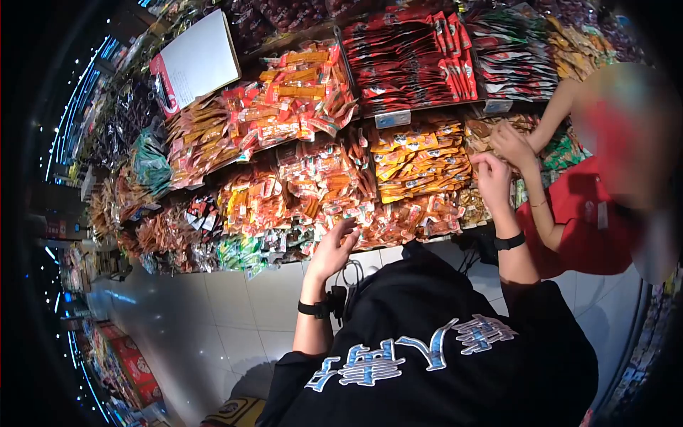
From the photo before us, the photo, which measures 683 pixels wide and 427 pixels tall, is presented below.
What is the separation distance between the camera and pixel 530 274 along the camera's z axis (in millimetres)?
320

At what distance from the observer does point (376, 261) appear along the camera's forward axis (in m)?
1.500

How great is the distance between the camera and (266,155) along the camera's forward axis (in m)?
0.650

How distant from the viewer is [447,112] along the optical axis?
0.567 metres

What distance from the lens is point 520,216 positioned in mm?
698

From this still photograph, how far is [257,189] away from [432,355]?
67.6 centimetres

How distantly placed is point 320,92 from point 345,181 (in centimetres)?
30.3

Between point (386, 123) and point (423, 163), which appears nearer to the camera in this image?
point (386, 123)

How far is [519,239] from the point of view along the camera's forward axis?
34.5 cm

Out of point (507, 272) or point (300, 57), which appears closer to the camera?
point (507, 272)

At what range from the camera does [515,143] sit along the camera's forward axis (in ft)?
1.263

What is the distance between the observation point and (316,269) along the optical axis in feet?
1.314

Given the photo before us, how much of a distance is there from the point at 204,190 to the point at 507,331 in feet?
3.157

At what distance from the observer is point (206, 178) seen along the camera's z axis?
713 mm

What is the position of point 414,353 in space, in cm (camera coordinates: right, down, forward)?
(6.9, 16.7, 21.3)

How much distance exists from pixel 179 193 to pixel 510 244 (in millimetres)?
1118

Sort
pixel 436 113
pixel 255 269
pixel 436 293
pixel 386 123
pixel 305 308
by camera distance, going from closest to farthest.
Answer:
pixel 436 293
pixel 305 308
pixel 386 123
pixel 436 113
pixel 255 269

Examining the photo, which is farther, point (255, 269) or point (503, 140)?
point (255, 269)

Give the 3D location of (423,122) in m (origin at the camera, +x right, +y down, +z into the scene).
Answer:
(0.198, -0.261, 0.582)

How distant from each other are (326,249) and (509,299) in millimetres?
389

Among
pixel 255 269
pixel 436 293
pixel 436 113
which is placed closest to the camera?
pixel 436 293

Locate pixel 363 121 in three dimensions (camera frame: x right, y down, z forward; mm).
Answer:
(23, -259, 591)

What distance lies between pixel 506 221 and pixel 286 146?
2.066 ft
